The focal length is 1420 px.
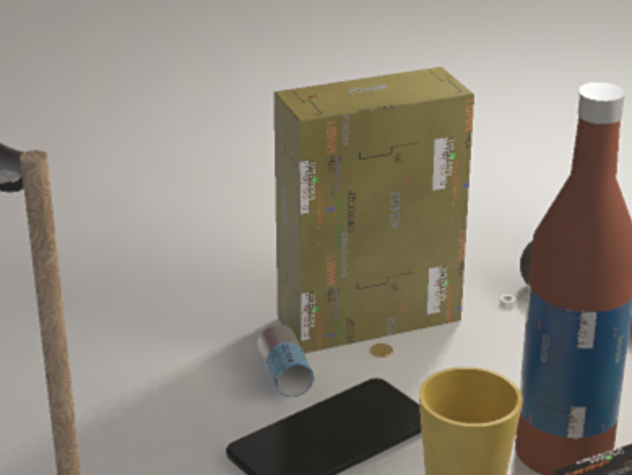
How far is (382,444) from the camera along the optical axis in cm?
109.4

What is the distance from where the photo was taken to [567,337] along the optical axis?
1.008 m

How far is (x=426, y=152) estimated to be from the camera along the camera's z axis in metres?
1.166

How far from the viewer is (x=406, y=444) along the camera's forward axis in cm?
110.7

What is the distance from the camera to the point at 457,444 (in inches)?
37.62

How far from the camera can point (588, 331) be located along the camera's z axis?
1002mm
